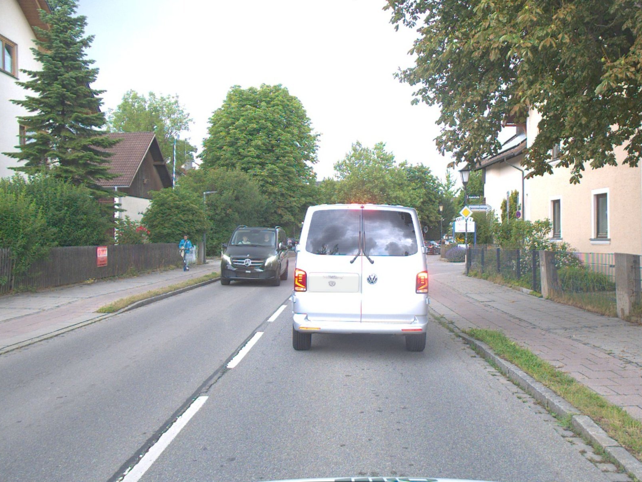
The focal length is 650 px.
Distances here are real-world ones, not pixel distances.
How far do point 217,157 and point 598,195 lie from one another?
40.0 metres

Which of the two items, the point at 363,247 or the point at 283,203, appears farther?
the point at 283,203

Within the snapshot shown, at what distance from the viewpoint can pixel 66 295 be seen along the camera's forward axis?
16.4 m

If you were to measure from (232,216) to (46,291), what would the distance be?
2561cm

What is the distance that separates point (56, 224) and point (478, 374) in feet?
52.5

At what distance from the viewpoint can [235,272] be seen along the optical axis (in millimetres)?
21361

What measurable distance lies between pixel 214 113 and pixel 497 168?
87.6 feet

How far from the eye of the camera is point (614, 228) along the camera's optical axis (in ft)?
63.5

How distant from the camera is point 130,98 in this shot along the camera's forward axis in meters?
54.5

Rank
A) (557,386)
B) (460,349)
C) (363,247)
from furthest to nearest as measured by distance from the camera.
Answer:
1. (460,349)
2. (363,247)
3. (557,386)

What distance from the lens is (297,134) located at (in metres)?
57.3

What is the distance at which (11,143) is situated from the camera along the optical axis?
2444 cm

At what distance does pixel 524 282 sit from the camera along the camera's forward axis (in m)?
18.2

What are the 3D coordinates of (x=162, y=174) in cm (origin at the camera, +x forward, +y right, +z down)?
(5385, -1300, -519)

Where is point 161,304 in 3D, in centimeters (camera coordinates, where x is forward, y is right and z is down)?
(1525, -370, 140)

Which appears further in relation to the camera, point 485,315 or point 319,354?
point 485,315

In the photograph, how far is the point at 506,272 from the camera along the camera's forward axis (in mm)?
21954

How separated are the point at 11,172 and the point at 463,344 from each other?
20335 millimetres

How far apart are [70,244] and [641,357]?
55.5 ft

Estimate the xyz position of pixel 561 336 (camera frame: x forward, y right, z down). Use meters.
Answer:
(9.56, 3.60, 1.36)

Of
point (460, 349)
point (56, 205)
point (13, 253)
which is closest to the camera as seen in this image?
point (460, 349)

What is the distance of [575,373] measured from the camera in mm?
6890

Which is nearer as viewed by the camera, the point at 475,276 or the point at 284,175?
the point at 475,276
